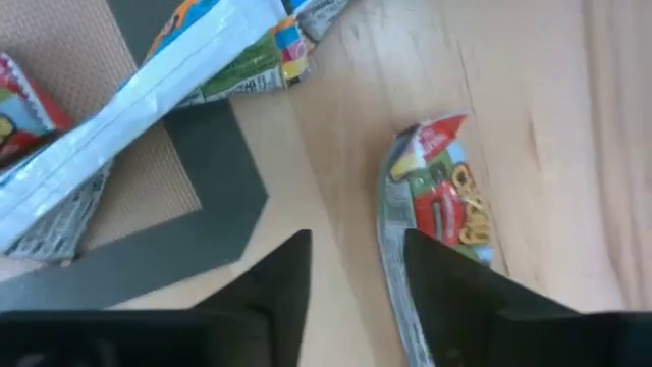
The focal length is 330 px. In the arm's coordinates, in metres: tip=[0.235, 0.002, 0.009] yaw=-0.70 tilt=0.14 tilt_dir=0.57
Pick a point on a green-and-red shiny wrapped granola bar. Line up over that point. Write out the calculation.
Green-and-red shiny wrapped granola bar: at (440, 218)
Going straight down, the gripper lands at: (351, 217)
Error right in the picture ≈ 0.026 m
Error up in the picture ≈ 0.008 m
Picture right, in the arm's axes = (cos(yaw), sin(yaw)) = (cos(-0.70), sin(-0.70)) = (0.765, -0.644)
Picture up, in the arm's axes = (-sin(yaw), cos(yaw)) = (0.644, 0.765)
Move = error right * picture right + error up * picture up = 0.026 * (0.765, -0.644) + 0.008 * (0.644, 0.765) = (0.025, -0.011) m
Target = tip + move = (0.235, 0.002) + (0.025, -0.011) = (0.260, -0.009) m
Length of the move = sqrt(0.025^2 + (-0.011)^2) = 0.027 m
Lined up already (within 0.02 m)? 0.027 >= 0.02, so no
